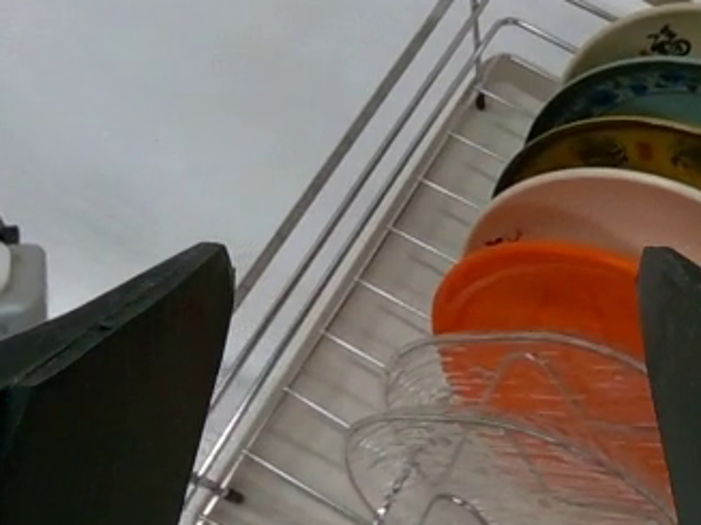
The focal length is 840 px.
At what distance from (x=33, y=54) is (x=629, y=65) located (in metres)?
0.357

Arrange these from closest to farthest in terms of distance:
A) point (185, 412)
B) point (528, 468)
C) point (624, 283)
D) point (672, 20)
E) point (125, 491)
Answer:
1. point (125, 491)
2. point (185, 412)
3. point (624, 283)
4. point (672, 20)
5. point (528, 468)

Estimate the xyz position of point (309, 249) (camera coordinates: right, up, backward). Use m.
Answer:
(-0.021, 0.008, -0.461)

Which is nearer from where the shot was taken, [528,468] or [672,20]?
[672,20]

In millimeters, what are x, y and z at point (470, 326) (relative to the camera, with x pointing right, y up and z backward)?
(48, -25, -334)

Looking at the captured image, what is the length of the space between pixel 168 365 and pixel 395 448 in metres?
0.292

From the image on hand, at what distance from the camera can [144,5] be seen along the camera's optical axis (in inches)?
20.44

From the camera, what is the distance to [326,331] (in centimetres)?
42.3

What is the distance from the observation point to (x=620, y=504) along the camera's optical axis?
371mm

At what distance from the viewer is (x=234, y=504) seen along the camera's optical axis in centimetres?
40.4

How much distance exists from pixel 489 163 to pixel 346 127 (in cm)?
9.1

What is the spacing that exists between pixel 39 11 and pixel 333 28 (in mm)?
177

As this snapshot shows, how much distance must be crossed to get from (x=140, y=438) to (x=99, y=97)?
41.6 cm

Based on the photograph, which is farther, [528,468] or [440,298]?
[528,468]

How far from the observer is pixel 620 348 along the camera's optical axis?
0.958ft

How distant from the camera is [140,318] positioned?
0.116 metres

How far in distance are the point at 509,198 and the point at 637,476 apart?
134 millimetres

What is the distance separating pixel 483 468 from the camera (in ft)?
1.312

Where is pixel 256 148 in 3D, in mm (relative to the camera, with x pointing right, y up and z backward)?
(-53, 65, -484)

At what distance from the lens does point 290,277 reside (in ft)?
1.504

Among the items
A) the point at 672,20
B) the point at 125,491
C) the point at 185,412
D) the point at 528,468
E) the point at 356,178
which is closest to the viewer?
the point at 125,491

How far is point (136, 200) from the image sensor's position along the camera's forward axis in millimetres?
476

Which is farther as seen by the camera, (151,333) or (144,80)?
(144,80)
